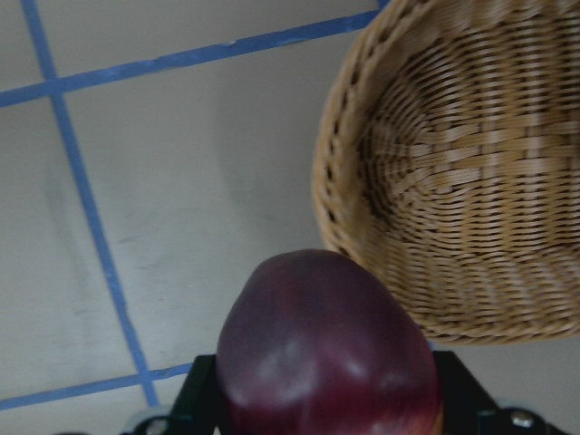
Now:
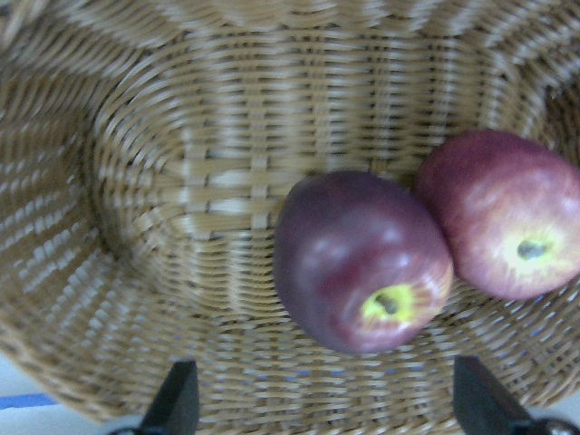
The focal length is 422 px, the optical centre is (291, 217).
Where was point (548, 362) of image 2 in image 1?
out of view
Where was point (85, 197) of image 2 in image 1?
[363, 170]
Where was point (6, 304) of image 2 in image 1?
[354, 236]
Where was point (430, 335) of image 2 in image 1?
out of view
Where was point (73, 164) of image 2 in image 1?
[359, 146]
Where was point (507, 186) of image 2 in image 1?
out of view
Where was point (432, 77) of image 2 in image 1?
out of view
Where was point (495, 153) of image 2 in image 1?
out of view
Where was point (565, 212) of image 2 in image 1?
out of view
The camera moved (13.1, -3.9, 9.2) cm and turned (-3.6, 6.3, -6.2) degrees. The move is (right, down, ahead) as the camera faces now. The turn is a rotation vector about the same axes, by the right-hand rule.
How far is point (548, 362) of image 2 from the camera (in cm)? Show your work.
Match in image 1: out of view, so can't triangulate
Estimated depth ≈ 23.7 cm
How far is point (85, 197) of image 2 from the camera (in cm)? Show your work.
Match in image 1: (363, 170)
Lens distortion: small
Corrected for the turn = (363, 170) rotated by (3.6, -6.3, 6.2) degrees = (322, 149)
Disparity in x = 322 - 85 = 237 px
Pixels from centre = 322 - 291 = 31 px
Depth = (focal length · move right - pixels from centre · move ahead) / disparity = (422 · 13.1 - 31 · 9.2) / 237 = (5528.2 - 285.2) / 237 = 5243 / 237 = 22.1 cm
